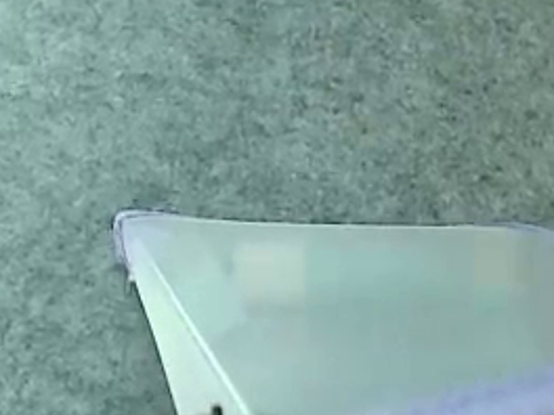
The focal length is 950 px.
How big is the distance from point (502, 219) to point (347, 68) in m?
0.077

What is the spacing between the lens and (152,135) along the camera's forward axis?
0.313m

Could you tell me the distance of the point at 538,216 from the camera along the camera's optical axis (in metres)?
0.339

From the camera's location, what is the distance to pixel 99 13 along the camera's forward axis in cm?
32.6

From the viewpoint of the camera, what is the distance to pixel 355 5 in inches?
13.88

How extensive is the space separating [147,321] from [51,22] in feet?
0.348

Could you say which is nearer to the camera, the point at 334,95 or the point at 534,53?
the point at 334,95

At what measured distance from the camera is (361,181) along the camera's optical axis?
326mm

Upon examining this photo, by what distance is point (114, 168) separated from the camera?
0.306m

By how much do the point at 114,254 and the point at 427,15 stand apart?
0.151 meters

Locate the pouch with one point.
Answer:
(515,346)

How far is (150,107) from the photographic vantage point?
317 millimetres

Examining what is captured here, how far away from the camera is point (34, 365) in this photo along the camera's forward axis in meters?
0.276

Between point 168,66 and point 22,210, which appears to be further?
point 168,66

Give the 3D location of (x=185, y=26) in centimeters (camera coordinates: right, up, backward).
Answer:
(-3.1, 6.2, -33.2)

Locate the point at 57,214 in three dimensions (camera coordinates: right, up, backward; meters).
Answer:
(-0.068, -0.002, -0.296)

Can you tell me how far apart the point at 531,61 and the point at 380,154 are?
7.7cm

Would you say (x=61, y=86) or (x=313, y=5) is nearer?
(x=61, y=86)
